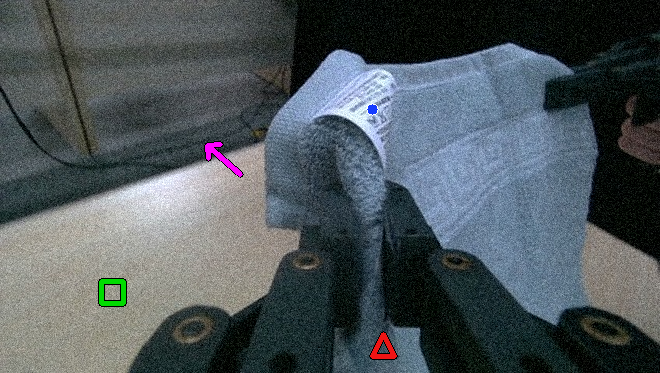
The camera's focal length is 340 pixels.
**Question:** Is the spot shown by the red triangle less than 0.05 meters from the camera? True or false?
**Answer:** False.

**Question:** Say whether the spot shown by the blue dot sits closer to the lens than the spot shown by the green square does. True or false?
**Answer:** True.

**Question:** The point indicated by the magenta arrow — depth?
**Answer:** It's 1.589 meters away.

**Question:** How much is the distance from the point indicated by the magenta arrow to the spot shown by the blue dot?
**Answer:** I get 1.597 meters.

